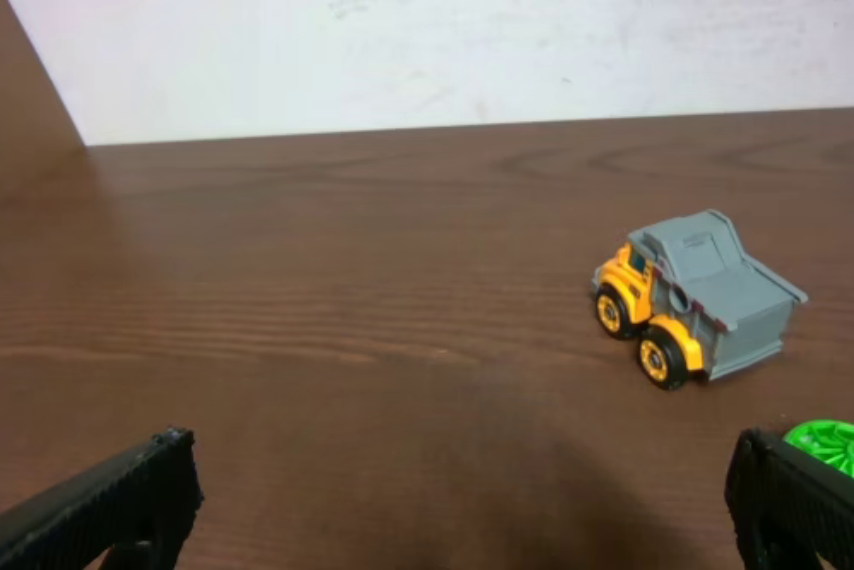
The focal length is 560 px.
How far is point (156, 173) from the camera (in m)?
0.597
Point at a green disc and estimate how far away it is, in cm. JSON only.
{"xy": [848, 447], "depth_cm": 23.3}
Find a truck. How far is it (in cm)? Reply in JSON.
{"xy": [692, 296], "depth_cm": 26.5}
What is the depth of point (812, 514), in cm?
7.3
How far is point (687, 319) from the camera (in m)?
0.277
